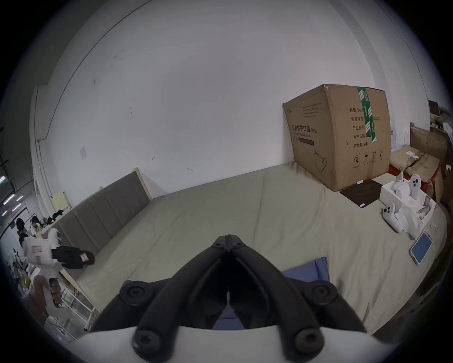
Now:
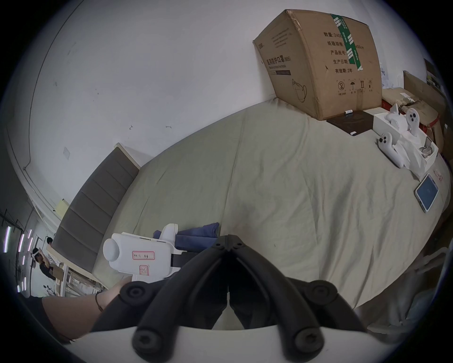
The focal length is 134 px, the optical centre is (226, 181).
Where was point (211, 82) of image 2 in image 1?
[239, 138]
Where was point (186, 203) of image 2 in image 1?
hidden
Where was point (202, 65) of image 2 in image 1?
[234, 119]
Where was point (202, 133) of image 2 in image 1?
[221, 184]
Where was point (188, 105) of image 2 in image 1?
[214, 154]
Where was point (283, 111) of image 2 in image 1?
[301, 178]
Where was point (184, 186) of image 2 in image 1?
[203, 237]
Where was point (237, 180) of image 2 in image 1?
[259, 244]
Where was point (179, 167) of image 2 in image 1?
[197, 215]
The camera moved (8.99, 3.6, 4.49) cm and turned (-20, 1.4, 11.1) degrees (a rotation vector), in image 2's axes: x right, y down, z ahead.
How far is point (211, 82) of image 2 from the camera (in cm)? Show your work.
In image 1: (239, 138)
Lens distortion: too large to triangulate
Depth ≈ 82.2 cm
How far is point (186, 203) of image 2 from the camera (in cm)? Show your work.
In image 1: hidden, so can't triangulate
Depth ≈ 45.8 cm
